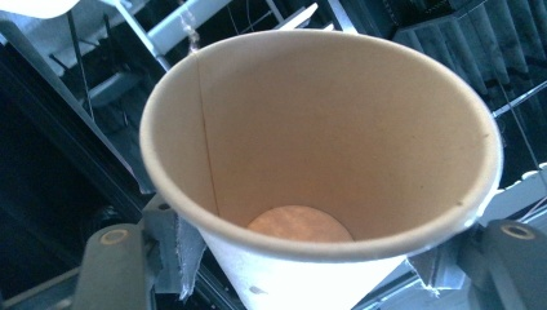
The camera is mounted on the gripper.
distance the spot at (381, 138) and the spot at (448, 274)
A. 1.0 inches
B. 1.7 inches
B
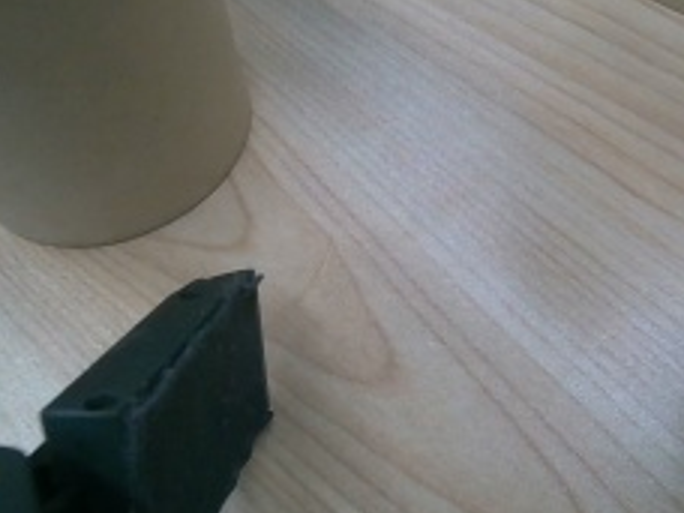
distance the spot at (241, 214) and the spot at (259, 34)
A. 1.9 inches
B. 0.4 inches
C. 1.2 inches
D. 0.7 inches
A
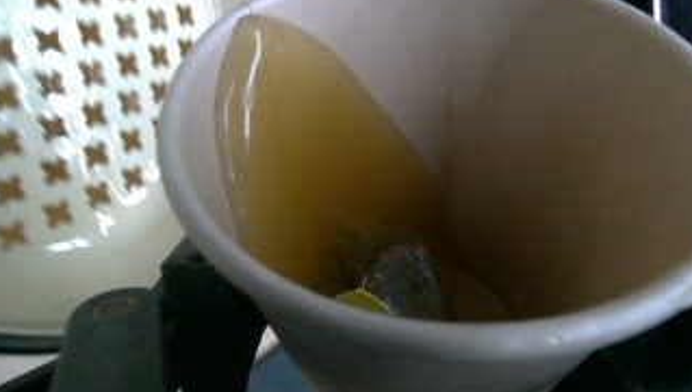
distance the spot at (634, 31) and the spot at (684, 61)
0.4 inches
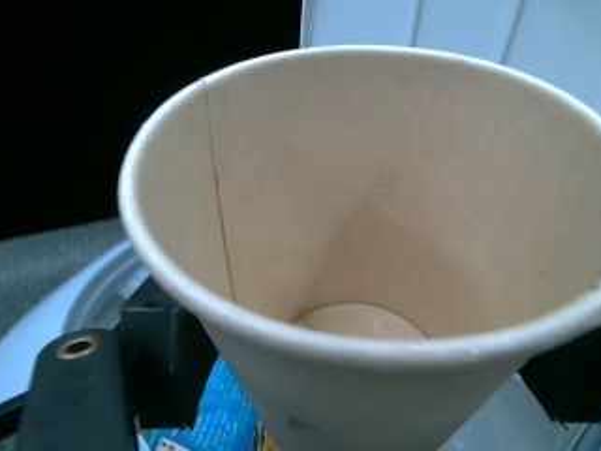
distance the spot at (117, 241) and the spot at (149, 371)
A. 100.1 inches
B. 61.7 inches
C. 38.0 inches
B
